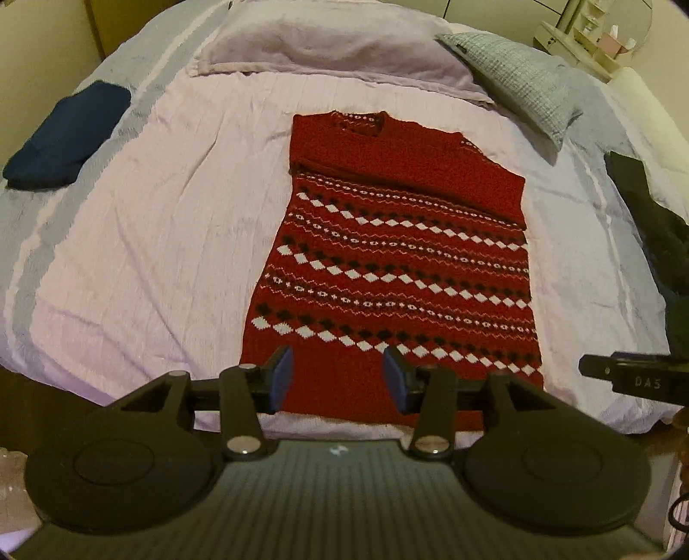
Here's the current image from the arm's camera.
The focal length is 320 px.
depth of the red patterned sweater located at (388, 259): 43.4 cm
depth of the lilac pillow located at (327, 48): 61.9 cm
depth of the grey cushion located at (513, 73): 59.3 cm
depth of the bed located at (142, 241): 39.9 cm
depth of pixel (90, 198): 41.2 cm
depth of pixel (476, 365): 37.4 cm
